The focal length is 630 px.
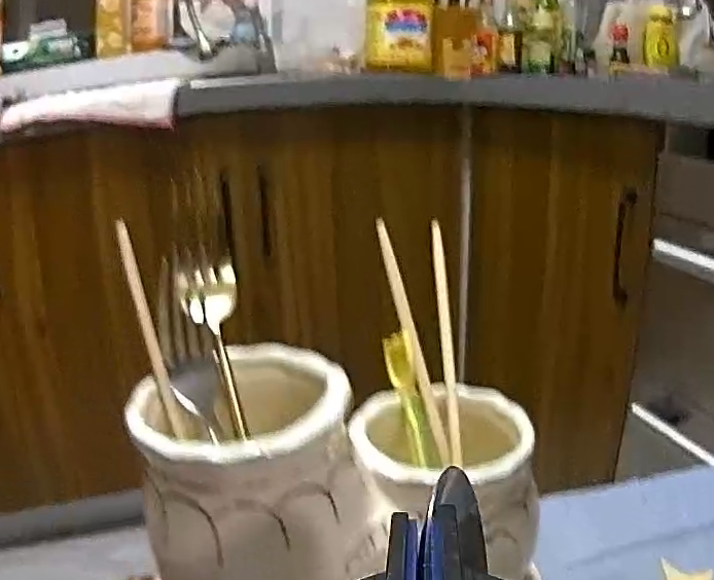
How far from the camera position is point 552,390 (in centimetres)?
96.5

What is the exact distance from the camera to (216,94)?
3.104 feet

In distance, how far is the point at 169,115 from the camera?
91.9cm

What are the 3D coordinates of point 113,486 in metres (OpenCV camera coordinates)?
(-0.468, 0.356, 1.096)

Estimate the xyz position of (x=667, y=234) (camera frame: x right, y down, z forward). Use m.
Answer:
(0.367, -0.075, 0.694)

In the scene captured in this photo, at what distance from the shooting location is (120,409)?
3.474 feet

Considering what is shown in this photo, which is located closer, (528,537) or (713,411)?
(528,537)

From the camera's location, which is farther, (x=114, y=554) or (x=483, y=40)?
(x=483, y=40)

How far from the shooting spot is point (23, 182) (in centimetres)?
89.9

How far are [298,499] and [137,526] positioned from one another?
1.092 meters

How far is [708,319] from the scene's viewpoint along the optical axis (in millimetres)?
640

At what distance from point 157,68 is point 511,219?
94.0cm

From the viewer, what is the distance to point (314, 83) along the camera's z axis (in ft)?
3.264

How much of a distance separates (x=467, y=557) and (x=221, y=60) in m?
1.438

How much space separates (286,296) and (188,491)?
0.908 meters

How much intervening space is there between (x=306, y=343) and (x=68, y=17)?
3.557 ft

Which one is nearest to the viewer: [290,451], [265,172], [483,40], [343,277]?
[290,451]

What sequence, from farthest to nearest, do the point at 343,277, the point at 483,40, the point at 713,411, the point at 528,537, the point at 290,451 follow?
the point at 483,40 → the point at 343,277 → the point at 713,411 → the point at 528,537 → the point at 290,451

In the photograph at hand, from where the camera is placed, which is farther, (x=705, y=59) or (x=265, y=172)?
(x=705, y=59)

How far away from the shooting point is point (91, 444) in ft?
3.469

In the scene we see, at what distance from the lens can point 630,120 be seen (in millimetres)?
725

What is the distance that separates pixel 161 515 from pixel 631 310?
70.0 cm

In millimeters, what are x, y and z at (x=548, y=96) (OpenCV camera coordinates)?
(263, -281, 841)
